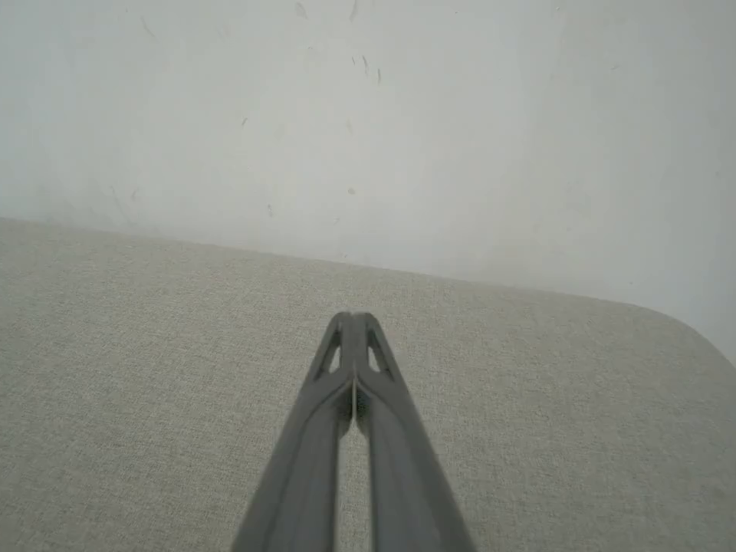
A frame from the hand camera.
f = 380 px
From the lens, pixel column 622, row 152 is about 0.482 metres away.
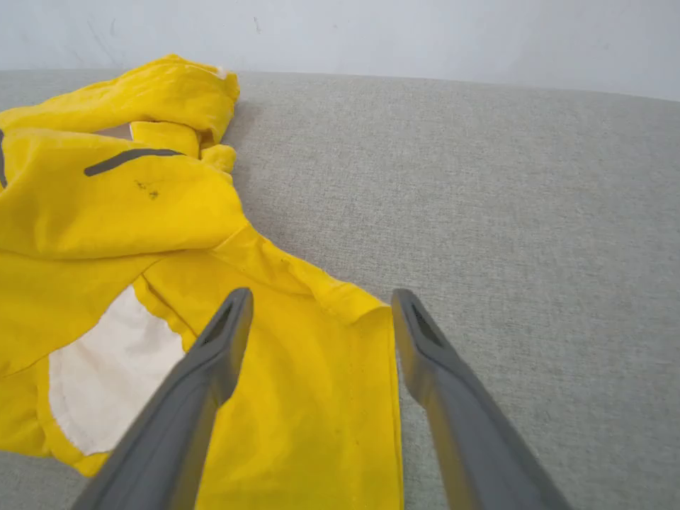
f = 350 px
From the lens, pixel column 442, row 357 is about 0.081 metres away.
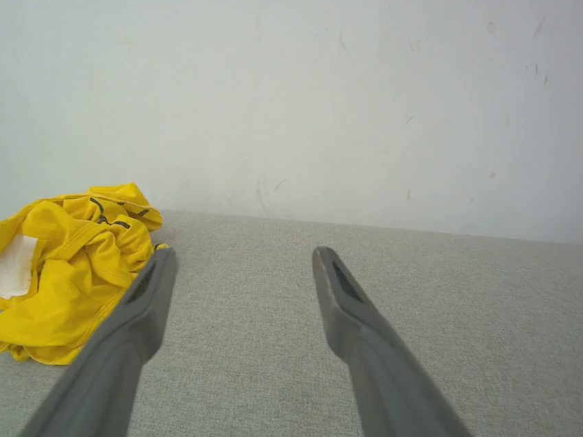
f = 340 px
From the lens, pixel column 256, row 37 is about 0.513 metres away.
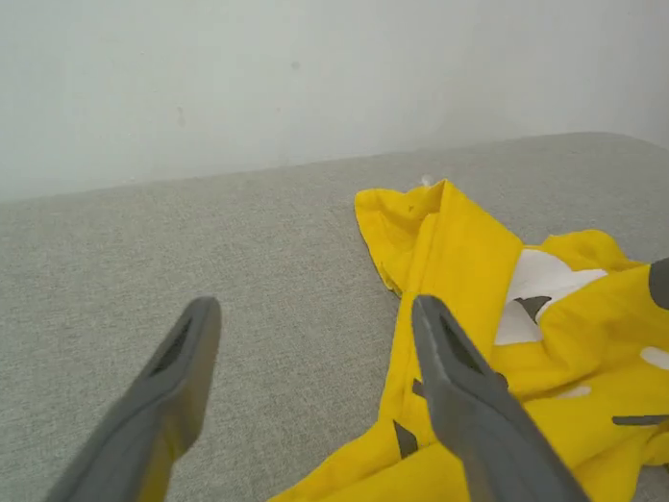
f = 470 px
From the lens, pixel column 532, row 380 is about 0.216 metres away.
